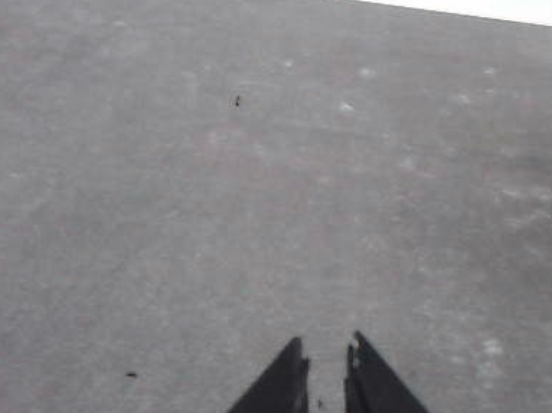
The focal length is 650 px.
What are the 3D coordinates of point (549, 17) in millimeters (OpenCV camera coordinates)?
(294, -203, 684)

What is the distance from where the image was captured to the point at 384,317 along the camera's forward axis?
11.58 inches

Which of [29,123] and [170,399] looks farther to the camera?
[29,123]

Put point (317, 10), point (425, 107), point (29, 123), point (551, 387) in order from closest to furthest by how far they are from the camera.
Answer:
point (551, 387) < point (29, 123) < point (425, 107) < point (317, 10)

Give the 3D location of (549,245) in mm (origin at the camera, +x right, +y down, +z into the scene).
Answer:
(151, 22, 352)

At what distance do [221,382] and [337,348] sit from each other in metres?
0.051

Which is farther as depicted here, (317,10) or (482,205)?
(317,10)

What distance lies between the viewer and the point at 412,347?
0.918 ft

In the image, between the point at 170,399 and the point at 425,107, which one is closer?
the point at 170,399

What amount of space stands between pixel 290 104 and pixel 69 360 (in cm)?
26.4

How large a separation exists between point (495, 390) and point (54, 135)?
0.286 metres

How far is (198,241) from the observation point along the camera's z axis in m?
0.330

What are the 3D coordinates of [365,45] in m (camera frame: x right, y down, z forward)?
(0.081, -0.147, 0.589)

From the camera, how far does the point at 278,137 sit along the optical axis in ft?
1.404

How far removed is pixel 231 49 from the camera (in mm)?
546

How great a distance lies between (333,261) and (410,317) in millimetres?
50

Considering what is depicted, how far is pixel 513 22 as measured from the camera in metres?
0.690

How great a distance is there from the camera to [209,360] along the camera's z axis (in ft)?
0.872

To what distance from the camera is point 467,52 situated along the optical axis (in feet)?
1.958

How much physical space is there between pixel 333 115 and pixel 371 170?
74 mm

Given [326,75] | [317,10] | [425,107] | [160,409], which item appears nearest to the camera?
[160,409]

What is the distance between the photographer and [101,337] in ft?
0.891

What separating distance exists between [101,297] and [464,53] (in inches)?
17.08
